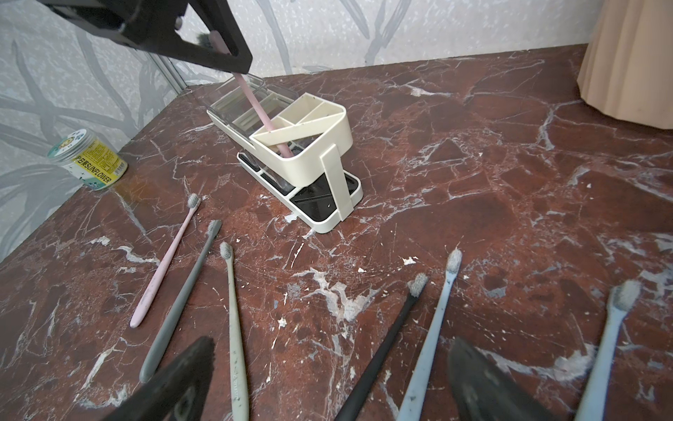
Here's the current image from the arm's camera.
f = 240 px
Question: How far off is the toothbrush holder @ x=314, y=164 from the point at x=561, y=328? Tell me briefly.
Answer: The 3D distance between the point at x=561, y=328 and the toothbrush holder @ x=314, y=164 comes to 236 millimeters.

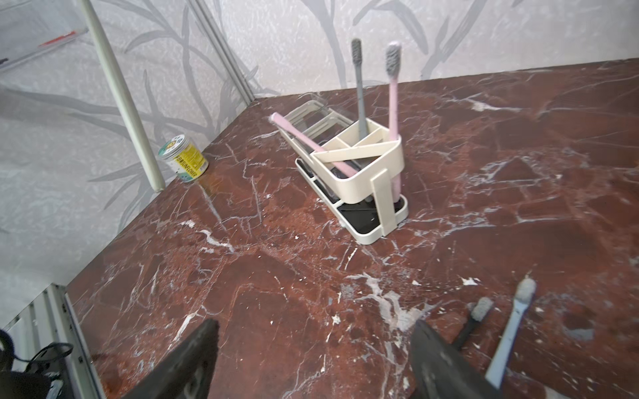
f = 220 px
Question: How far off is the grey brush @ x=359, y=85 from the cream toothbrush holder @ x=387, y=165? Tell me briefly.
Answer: The 3D distance between the cream toothbrush holder @ x=387, y=165 and the grey brush @ x=359, y=85 comes to 91 millimeters.

